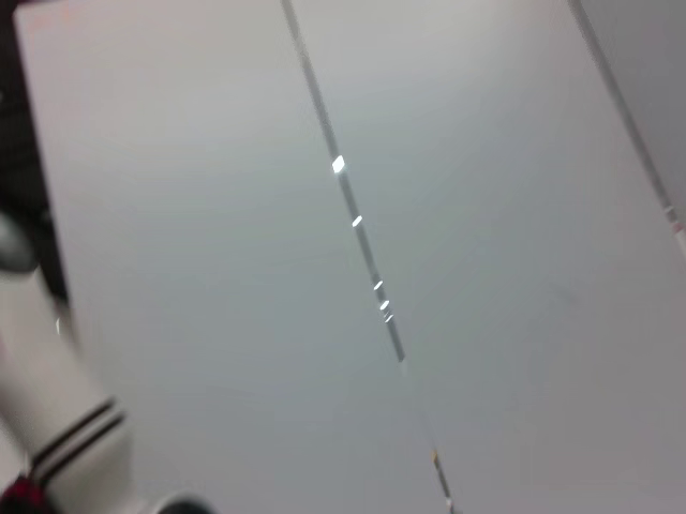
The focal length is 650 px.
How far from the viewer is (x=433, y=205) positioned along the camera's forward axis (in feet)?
2.983

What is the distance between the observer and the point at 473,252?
2.914 feet

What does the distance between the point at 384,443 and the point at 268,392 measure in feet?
0.549

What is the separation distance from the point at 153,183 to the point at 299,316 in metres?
0.295

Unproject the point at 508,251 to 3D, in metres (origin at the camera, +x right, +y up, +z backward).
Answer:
(0.215, 0.010, -0.884)

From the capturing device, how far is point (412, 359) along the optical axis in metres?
0.863

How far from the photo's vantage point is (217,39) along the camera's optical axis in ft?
3.283

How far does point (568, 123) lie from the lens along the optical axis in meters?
0.918

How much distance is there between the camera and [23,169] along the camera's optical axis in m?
1.329

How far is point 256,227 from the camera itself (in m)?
0.923

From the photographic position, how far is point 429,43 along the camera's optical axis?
968 mm

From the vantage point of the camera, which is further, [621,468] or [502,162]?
[502,162]

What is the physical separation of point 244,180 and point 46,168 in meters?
0.302

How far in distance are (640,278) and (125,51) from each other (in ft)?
2.682

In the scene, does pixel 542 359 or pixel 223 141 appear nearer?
pixel 542 359

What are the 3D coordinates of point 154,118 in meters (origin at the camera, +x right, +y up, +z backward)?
(-0.292, 0.210, -0.977)

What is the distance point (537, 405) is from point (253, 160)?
1.698ft

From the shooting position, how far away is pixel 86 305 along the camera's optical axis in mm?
919

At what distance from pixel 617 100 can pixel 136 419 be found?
795 mm

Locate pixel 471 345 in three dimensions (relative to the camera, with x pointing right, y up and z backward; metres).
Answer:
(0.160, -0.115, -0.860)
